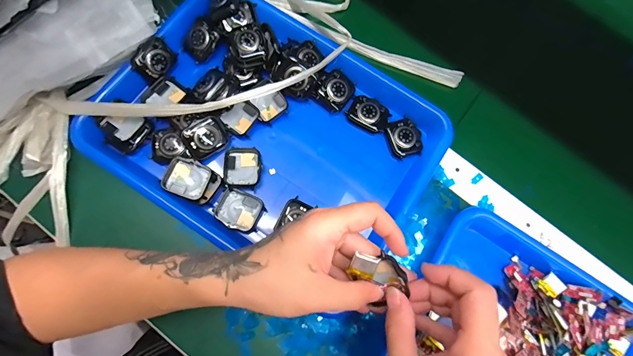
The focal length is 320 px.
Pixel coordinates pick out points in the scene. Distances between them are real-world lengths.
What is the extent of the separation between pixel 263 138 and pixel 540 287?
328mm

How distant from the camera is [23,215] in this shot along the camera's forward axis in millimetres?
317

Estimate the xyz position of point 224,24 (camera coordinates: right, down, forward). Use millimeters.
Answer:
(-101, -169, 350)

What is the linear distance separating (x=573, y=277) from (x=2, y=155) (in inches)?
23.20

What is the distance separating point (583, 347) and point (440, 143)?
0.235 metres

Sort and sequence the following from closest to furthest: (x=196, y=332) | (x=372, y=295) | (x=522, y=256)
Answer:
(x=372, y=295), (x=196, y=332), (x=522, y=256)

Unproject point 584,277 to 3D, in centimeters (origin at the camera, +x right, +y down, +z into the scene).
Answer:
(27.1, 10.1, 32.2)

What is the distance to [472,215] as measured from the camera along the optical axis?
32.3cm

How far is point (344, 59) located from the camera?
35.9 cm

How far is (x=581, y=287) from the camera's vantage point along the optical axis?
32.2 centimetres

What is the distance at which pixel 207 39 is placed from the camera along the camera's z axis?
13.75 inches

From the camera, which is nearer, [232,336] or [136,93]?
[232,336]

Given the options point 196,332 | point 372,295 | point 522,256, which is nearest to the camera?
point 372,295

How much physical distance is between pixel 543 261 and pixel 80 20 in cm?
50.2

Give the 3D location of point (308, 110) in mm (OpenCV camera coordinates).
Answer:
(-9, -76, 355)

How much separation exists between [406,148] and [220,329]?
10.52 inches

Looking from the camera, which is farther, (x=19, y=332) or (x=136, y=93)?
(x=136, y=93)

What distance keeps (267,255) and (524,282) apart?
275 mm

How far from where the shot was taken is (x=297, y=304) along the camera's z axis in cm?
22.2

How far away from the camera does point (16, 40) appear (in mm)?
258

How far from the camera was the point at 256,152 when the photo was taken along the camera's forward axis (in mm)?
344

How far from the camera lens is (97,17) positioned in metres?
0.285
